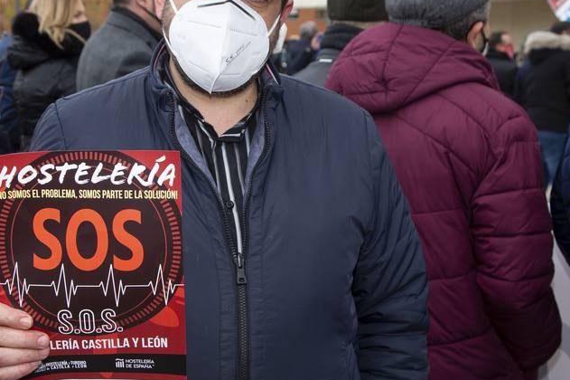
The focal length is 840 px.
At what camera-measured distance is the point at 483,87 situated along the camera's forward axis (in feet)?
8.59

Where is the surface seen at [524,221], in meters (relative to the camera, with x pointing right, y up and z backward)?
(0.68, -0.09, -2.51)

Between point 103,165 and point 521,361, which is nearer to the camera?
point 103,165

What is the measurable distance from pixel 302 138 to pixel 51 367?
0.70m

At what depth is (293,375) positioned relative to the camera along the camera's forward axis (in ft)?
5.55

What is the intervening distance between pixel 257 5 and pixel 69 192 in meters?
0.69

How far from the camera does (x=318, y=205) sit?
5.76 feet

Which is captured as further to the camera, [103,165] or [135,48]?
[135,48]

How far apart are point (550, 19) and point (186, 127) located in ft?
90.9

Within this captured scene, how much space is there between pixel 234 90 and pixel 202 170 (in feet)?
0.80

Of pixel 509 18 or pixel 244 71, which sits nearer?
pixel 244 71

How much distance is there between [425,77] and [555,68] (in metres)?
8.10

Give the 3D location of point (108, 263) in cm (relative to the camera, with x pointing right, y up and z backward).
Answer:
(-32, -13, -151)

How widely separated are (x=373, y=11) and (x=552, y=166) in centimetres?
770

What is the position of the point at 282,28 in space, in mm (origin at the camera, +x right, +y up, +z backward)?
(-8, 397, -2072)

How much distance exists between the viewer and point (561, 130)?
1027cm

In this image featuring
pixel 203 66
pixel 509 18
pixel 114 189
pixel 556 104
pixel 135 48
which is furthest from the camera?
pixel 509 18

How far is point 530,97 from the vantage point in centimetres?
1031

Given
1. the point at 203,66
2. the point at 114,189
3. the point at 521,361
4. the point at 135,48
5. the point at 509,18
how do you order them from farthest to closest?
1. the point at 509,18
2. the point at 135,48
3. the point at 521,361
4. the point at 203,66
5. the point at 114,189

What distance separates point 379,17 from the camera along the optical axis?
3709 millimetres

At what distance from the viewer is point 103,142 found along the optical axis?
1.75m

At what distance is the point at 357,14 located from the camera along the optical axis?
371 cm

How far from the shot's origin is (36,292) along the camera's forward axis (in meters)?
1.52
